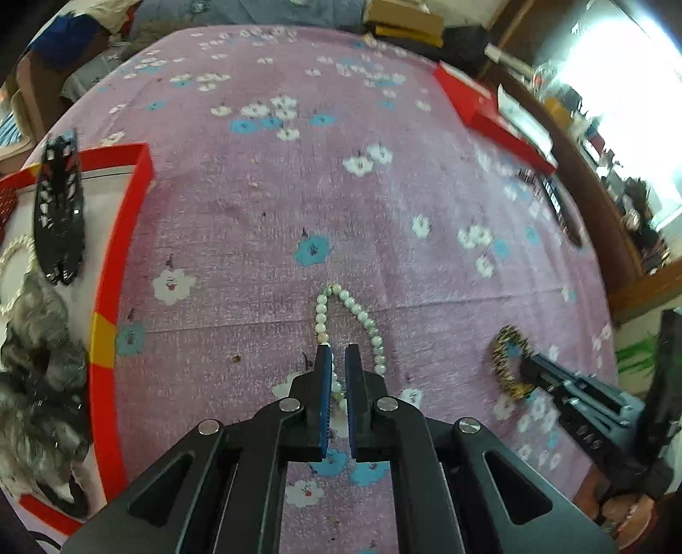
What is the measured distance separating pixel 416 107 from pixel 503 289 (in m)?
0.268

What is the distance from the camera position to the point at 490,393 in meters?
0.160

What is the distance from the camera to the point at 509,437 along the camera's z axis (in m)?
0.150

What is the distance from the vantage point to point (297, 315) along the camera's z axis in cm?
14.6

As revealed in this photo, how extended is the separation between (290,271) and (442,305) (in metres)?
0.107

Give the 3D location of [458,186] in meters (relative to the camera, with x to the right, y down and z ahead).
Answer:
(0.123, -0.101, 0.238)

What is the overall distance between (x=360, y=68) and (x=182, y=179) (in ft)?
1.111

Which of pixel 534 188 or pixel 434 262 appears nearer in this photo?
pixel 434 262

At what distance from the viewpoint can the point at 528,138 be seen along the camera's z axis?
31.8cm

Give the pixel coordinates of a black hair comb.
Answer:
[58, 213]

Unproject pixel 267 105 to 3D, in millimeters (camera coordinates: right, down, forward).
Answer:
(-73, -182, 213)

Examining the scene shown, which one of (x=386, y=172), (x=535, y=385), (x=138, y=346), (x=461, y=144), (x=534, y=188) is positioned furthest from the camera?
(x=534, y=188)

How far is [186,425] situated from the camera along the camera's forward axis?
105 millimetres

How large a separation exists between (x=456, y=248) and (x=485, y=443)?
0.176m

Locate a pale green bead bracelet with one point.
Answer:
(351,305)

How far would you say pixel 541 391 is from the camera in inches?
6.91

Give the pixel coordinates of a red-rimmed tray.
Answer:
(113, 263)

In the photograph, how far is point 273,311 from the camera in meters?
0.142

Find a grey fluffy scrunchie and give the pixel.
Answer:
[39, 362]

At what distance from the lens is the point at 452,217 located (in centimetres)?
21.5

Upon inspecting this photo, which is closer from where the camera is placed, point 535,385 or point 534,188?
point 535,385
